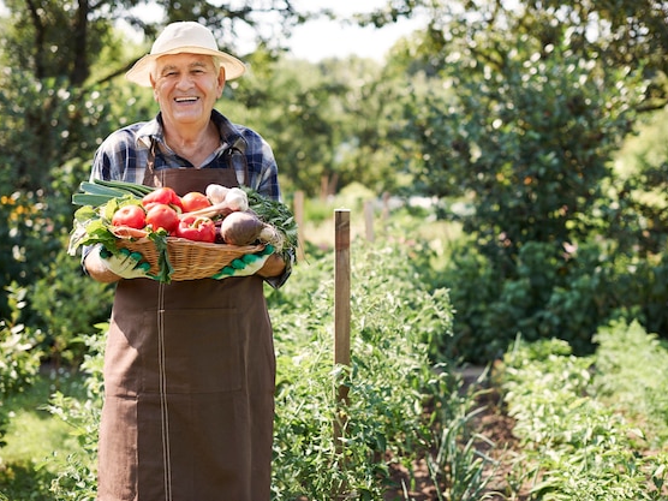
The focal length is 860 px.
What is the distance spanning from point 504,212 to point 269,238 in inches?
192

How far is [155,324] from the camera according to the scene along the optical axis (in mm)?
2380

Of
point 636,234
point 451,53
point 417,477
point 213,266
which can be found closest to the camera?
point 213,266

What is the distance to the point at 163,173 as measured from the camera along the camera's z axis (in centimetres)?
251

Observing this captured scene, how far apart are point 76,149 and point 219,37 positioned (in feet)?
5.29

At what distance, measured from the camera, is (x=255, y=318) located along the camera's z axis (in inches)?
99.0

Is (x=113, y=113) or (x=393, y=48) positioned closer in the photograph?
(x=113, y=113)

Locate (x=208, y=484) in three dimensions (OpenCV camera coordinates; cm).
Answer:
(-35, 66, 242)

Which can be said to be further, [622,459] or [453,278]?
[453,278]

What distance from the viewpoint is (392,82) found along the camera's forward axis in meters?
21.7

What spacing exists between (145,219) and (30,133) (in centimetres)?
537

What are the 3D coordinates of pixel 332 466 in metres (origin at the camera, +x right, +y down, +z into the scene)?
(-0.01, 0.78, 3.08)

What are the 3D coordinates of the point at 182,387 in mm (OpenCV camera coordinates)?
(-425, 383, 2399)

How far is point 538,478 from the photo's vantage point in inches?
159

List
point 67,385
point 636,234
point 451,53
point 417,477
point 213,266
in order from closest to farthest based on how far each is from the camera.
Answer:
1. point 213,266
2. point 417,477
3. point 67,385
4. point 636,234
5. point 451,53

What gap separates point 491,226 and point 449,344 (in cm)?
143

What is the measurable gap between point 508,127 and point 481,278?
120 centimetres

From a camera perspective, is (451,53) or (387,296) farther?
(451,53)

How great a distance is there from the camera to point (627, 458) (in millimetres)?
3339

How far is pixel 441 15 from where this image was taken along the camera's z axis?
7.87 meters

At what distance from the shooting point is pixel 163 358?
238 centimetres

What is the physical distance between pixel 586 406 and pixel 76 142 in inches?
200

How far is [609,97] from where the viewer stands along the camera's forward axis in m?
6.62
